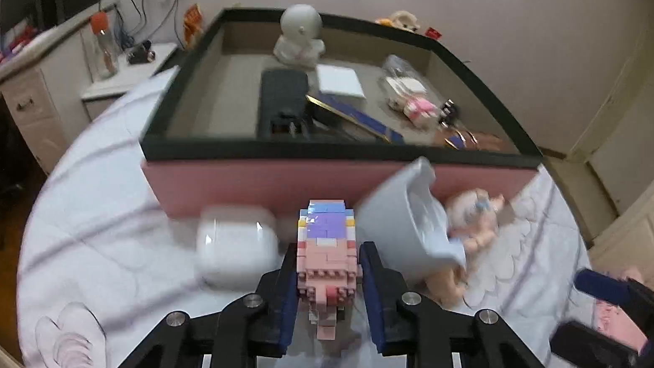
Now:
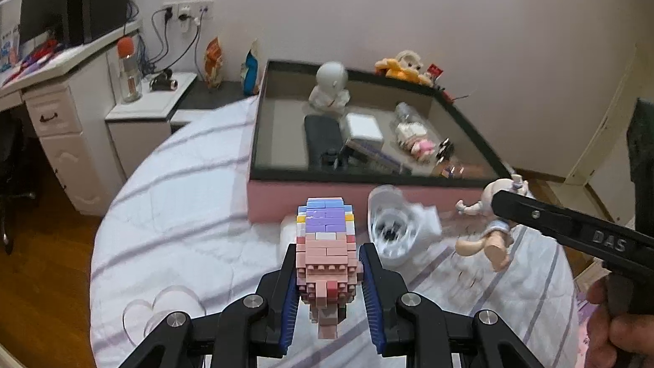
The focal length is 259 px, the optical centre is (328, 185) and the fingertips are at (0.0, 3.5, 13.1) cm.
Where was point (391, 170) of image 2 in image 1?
[374, 137]
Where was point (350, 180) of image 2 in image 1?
[311, 154]
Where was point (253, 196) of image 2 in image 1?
[162, 181]
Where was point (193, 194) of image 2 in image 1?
[108, 179]
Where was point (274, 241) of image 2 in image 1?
[191, 243]
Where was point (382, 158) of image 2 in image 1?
[362, 121]
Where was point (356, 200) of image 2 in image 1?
[319, 181]
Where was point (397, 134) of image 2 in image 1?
[385, 90]
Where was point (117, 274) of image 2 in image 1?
[29, 283]
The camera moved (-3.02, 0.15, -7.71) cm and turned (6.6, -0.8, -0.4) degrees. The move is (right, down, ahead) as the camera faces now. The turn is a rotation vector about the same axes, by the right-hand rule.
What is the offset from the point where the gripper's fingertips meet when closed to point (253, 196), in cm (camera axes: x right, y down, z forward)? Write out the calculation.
In image 1: (162, 181)
Lens distortion: too large to triangulate
Depth by eye ≈ 18.6 cm
Right of the camera ≈ -5.6 cm
Down from the camera ≈ 0.8 cm
Offset = (right, down, depth) − fingertips = (-5.6, 0.8, 18.6) − (0.0, 3.5, 13.1) = (-5.6, -2.7, 5.5) cm
Between the fingers? no
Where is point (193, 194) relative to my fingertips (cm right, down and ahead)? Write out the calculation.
In image 1: (108, 179)
Lens distortion: too large to triangulate
Depth by eye ≈ 21.1 cm
Right of the camera ≈ -12.2 cm
Down from the camera ≈ 0.9 cm
Offset = (right, down, depth) − fingertips = (-12.2, 0.9, 21.1) − (0.0, 3.5, 13.1) = (-12.2, -2.6, 8.0) cm
Between the fingers? no
